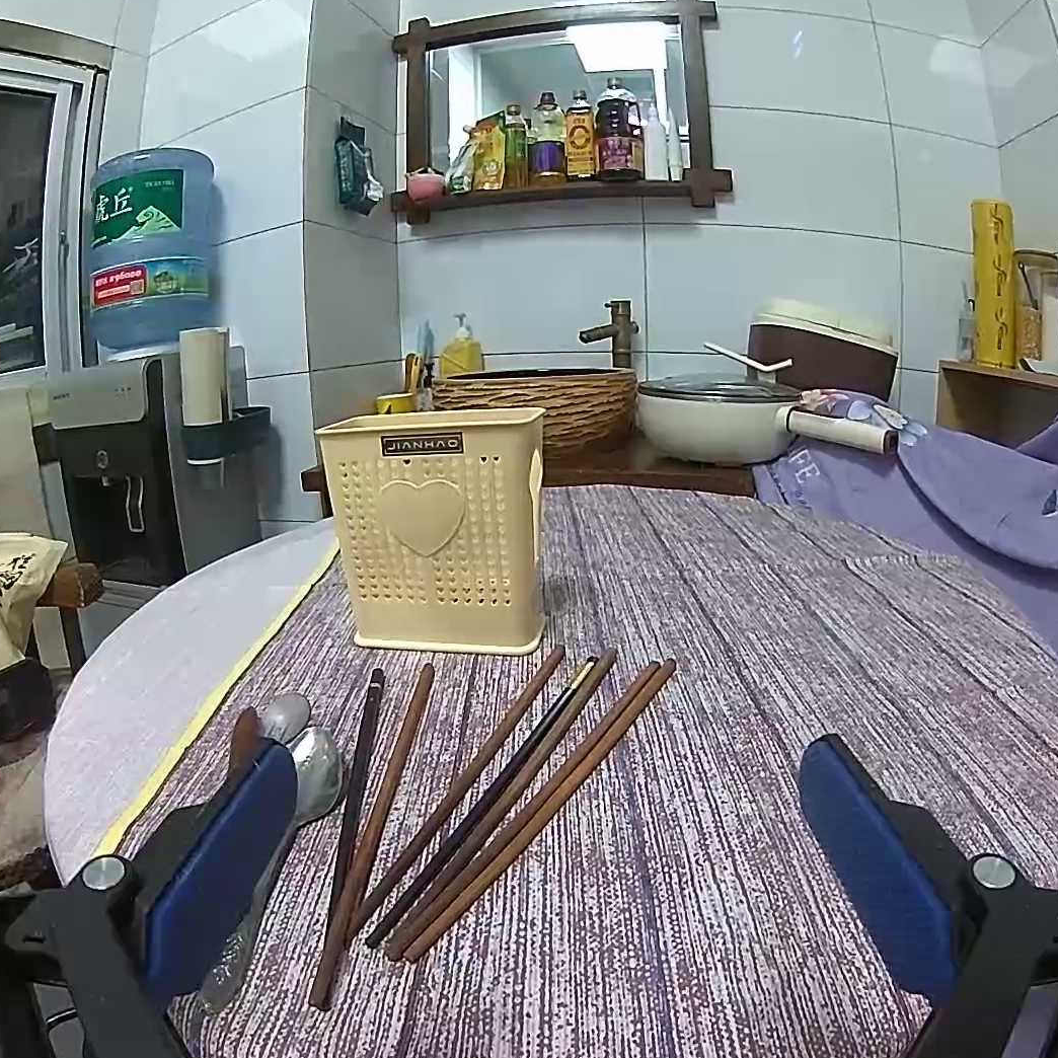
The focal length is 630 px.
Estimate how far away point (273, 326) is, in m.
1.074
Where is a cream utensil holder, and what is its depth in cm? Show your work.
Pixel: (439, 530)
Opposite edges: (336, 530), (540, 530)
Apparent span = 540 - 336 = 204 px
Physical span: about 13.6 cm
Distance = focal length * physical span / apparent span = 630 * 13.6 / 204 = 42.0 cm
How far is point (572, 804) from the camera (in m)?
0.273
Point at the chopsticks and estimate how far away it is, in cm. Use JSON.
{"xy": [505, 799], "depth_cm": 27.4}
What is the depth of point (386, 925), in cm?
20.2
